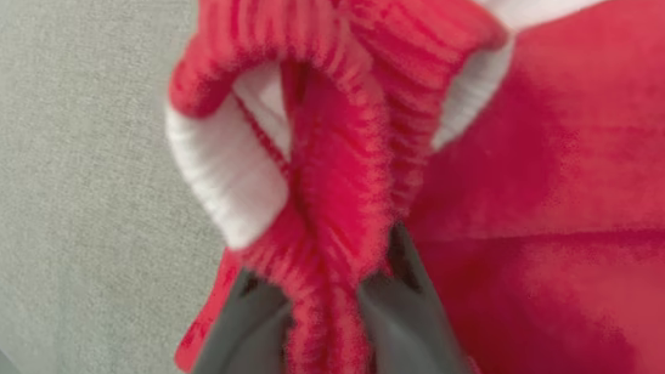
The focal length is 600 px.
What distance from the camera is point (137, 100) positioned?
28.2 cm

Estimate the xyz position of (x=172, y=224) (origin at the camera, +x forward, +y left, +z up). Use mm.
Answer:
(252, 67, -16)

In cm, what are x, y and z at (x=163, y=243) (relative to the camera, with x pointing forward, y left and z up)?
(25.3, 7.1, -2.4)

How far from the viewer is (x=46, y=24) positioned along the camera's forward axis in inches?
14.32

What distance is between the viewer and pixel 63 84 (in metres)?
0.33

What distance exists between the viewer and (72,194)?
1.004 feet

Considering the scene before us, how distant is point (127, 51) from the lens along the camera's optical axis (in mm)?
298

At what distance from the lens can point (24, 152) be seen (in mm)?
348

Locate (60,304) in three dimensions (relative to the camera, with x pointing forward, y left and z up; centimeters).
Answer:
(30.2, 13.8, -6.0)

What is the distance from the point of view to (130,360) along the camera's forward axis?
260 millimetres

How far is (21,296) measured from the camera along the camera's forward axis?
32.9cm

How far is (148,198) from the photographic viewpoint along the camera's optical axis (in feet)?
0.87
